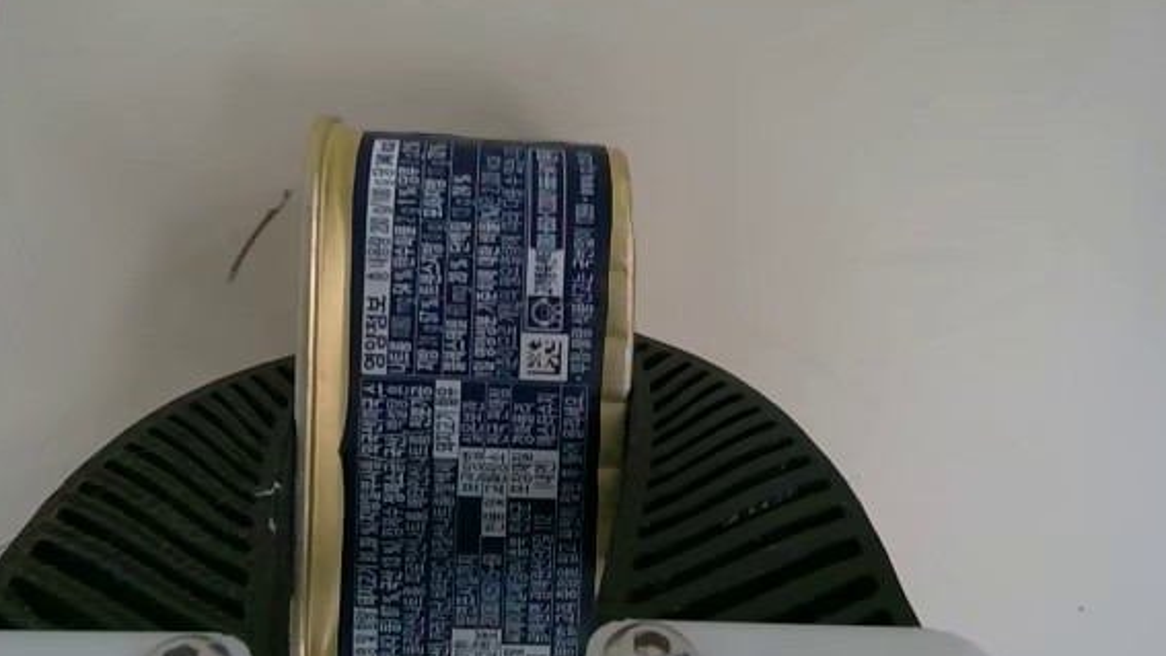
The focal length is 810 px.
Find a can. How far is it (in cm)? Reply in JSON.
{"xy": [465, 360], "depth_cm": 11.3}
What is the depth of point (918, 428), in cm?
19.6
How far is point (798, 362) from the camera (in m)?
0.191
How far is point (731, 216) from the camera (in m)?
0.189
